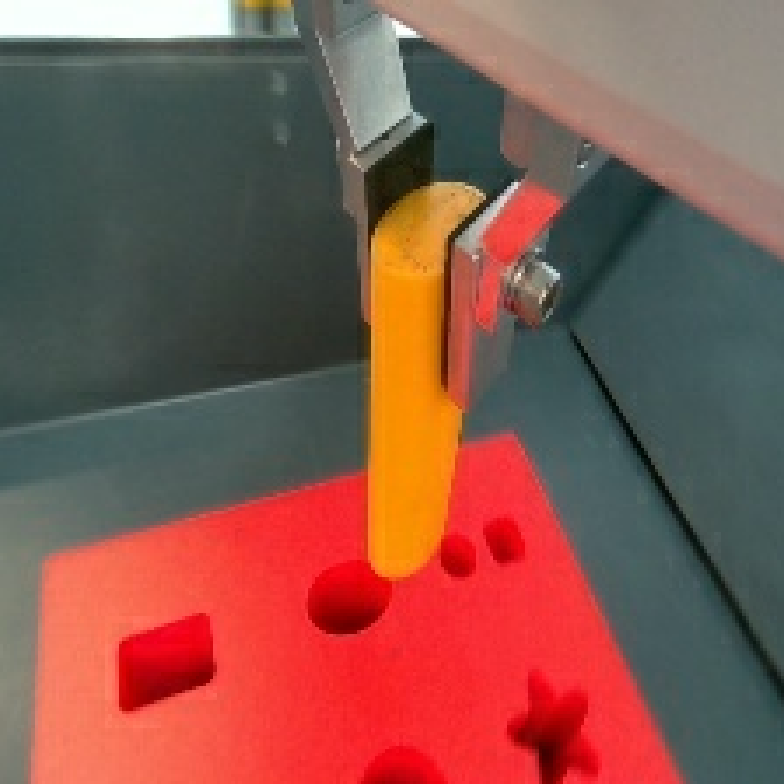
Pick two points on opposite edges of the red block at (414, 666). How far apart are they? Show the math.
Physical span: about 23.5 cm
Opposite edges: (40, 666), (624, 666)
Span in the image = 624 - 40 = 584 px
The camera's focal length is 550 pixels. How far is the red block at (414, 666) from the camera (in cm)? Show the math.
Distance from the camera = focal length * physical span / span in the image = 550 * 23.5 / 584 = 22.1 cm
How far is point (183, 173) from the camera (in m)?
0.291
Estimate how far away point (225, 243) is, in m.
0.315
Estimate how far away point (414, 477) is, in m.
0.163
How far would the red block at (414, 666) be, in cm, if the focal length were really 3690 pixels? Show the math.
Distance from the camera = focal length * physical span / span in the image = 3690 * 23.5 / 584 = 148.5 cm
